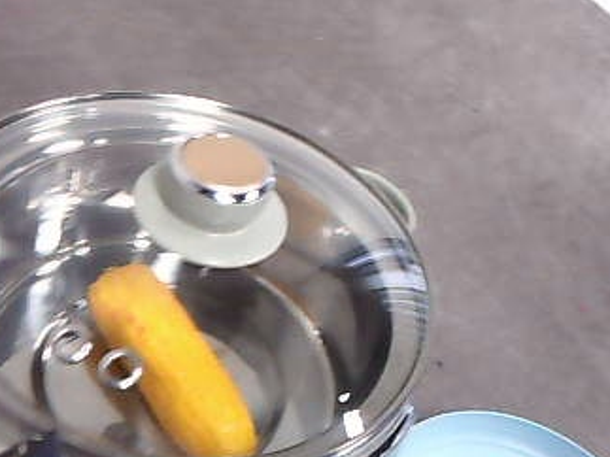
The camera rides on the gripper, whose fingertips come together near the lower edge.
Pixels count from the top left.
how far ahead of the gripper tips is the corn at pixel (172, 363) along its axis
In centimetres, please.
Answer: 26.8cm.
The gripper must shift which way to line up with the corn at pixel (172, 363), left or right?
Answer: Left.
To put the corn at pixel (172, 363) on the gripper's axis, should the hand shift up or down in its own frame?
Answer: Down.
